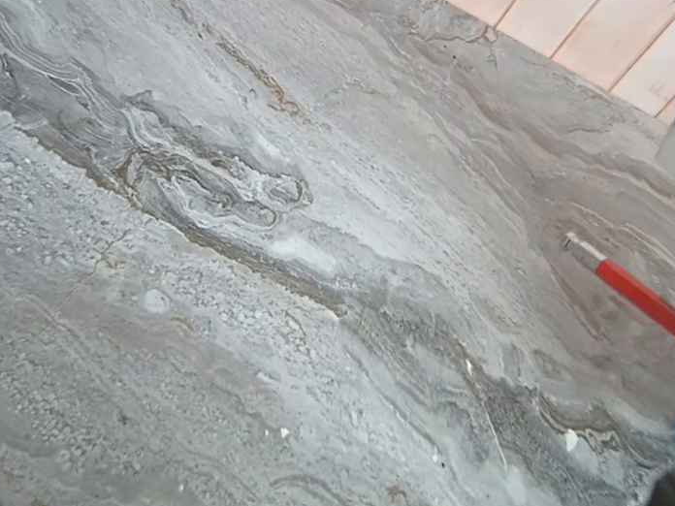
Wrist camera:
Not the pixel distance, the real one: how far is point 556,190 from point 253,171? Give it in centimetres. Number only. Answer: 24.7
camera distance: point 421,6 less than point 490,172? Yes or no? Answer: no
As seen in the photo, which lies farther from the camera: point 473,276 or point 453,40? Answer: point 453,40
